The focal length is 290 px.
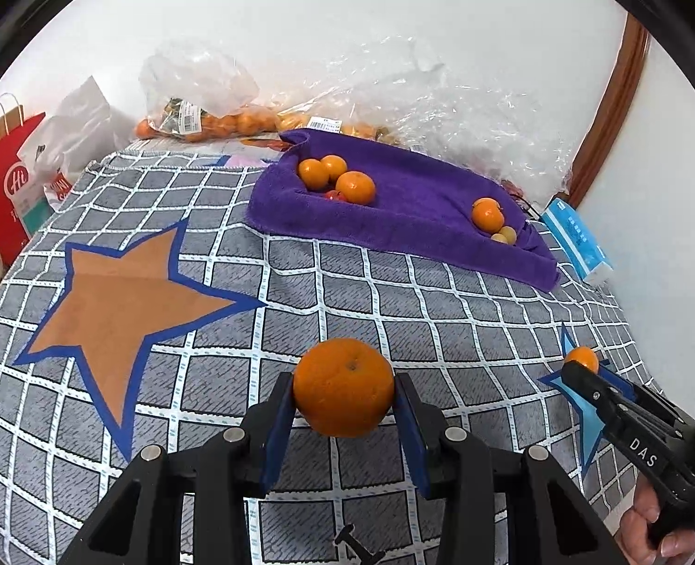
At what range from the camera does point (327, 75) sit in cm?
37.3

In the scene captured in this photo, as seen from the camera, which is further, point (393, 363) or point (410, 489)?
point (393, 363)

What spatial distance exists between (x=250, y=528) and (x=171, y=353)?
0.348 feet

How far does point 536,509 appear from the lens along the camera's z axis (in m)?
0.04

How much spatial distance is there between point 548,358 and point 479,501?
248 mm

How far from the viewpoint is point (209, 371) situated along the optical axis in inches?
5.49

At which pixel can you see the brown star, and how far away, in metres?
(121, 296), 0.154 metres

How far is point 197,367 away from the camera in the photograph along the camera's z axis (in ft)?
0.46

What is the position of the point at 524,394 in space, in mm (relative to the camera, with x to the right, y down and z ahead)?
(138, 83, 178)

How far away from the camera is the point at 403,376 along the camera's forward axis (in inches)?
4.28

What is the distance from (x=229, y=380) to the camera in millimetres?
139

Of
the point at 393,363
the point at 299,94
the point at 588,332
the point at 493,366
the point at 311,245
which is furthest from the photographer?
the point at 299,94

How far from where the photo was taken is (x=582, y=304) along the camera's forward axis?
302 millimetres

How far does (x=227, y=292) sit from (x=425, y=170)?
1.148 feet

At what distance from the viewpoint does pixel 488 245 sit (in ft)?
0.87

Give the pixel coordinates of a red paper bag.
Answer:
[4,180]

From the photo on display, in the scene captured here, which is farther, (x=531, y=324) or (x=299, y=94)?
(x=299, y=94)

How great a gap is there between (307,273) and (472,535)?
0.20 m

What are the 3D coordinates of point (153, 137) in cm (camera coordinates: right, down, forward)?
(-31.3, -24.6, 34.4)

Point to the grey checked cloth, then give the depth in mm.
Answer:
(302, 319), 183 mm
